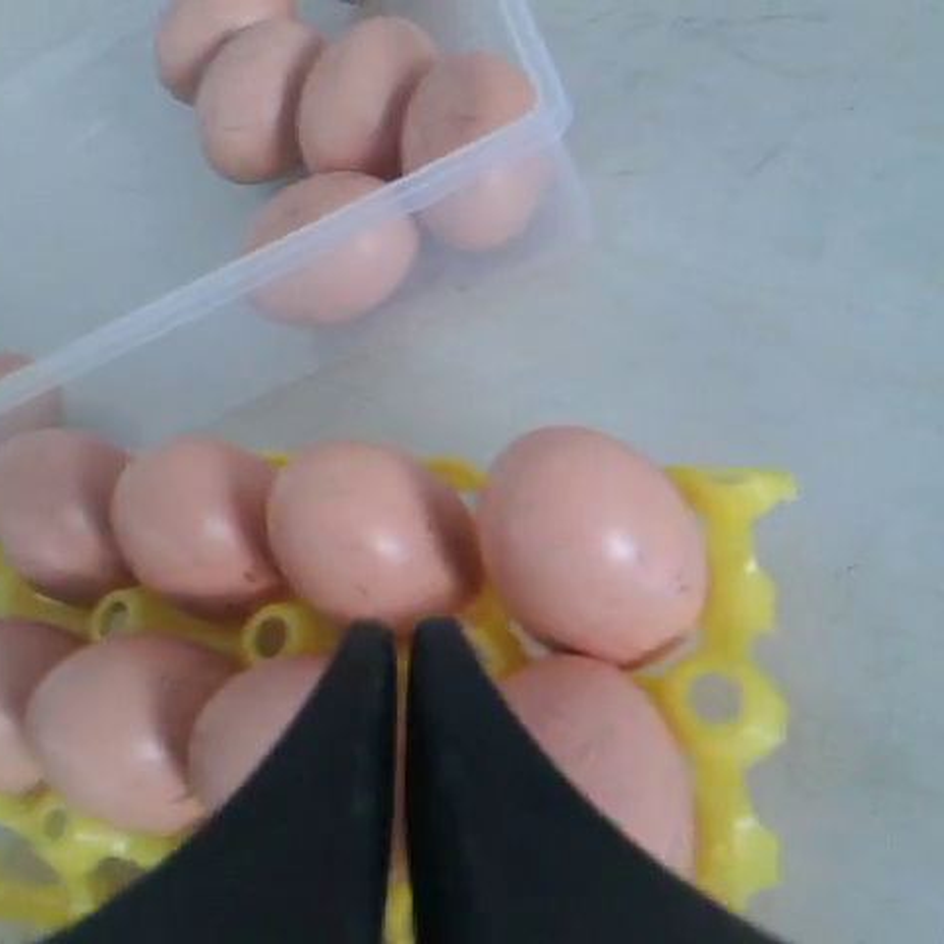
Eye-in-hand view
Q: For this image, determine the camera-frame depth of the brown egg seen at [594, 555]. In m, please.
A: Approximately 0.171 m.
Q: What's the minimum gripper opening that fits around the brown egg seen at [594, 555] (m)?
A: Around 0.038 m, I'd say.
